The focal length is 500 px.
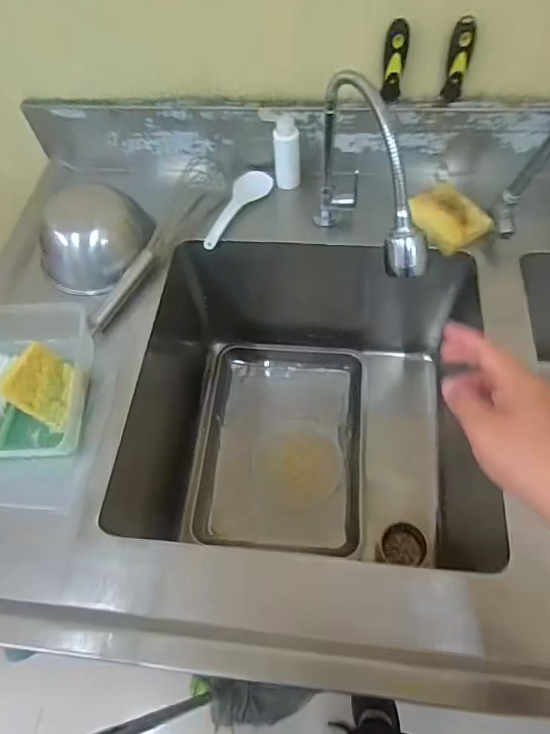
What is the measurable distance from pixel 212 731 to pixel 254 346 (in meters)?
0.87

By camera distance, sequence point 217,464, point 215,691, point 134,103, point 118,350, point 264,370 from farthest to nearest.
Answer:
point 215,691, point 264,370, point 217,464, point 134,103, point 118,350

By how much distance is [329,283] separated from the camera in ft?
3.26

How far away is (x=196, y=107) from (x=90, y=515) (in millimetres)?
606

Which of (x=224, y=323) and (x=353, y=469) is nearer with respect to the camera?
(x=353, y=469)

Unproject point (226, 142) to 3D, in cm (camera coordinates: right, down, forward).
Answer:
(-7.9, -36.1, 80.0)

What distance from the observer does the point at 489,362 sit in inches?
14.08

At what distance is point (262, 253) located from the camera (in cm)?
98.1

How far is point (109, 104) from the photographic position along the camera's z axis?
775 mm

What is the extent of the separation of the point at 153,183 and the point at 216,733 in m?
1.18

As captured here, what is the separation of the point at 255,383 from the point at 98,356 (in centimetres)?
35.3

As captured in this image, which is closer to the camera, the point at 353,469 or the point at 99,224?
the point at 99,224

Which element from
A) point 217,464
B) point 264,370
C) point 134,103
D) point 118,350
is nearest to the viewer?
point 118,350

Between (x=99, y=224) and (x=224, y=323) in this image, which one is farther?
(x=224, y=323)

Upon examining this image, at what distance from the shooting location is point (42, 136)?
0.84 m

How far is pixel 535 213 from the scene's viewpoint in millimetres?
825

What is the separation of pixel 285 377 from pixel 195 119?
471 mm

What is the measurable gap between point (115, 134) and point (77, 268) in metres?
0.25

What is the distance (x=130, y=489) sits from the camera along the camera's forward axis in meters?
0.68

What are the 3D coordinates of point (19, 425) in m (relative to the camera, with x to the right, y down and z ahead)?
(-0.326, 0.075, 0.632)

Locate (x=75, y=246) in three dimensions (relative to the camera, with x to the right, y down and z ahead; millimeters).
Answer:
(-291, -176, 726)

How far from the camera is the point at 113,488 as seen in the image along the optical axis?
607mm

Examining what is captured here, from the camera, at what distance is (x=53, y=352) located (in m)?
0.64
